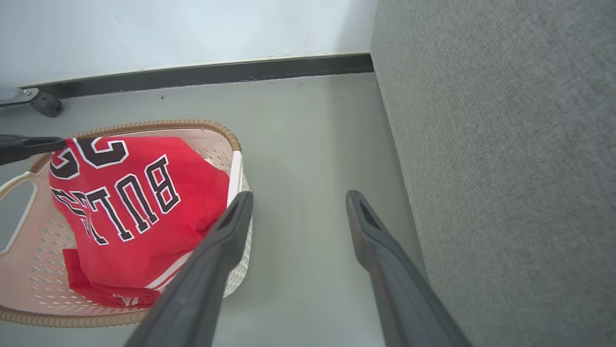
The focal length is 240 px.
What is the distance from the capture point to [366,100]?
481 millimetres

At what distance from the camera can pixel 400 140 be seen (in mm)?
283

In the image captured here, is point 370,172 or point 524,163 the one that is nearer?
point 524,163

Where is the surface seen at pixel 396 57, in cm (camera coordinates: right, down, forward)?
(10.7, -16.6, 28.2)

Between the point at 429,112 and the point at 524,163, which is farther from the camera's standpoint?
the point at 429,112

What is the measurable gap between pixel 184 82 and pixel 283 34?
10.38 inches

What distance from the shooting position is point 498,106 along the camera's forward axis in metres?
0.137

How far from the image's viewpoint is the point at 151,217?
25.4 cm

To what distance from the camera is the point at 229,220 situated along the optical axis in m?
0.092

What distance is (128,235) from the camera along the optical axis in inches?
9.67

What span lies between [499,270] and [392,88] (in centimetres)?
24.5

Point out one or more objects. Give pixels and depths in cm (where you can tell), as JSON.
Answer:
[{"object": "jersey", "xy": [145, 203], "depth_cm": 24.8}, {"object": "dark baseboard", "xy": [217, 73], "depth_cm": 52.1}, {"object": "black caster", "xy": [45, 103]}]

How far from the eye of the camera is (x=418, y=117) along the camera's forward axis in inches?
9.15

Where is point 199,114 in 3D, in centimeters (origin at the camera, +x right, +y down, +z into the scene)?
(-23.7, -17.0, 50.3)

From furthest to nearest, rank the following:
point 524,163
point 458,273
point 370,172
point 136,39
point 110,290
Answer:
point 136,39, point 370,172, point 110,290, point 458,273, point 524,163

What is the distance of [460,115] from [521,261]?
0.347ft

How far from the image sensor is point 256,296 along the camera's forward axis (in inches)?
13.22

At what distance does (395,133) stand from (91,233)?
36.5 cm
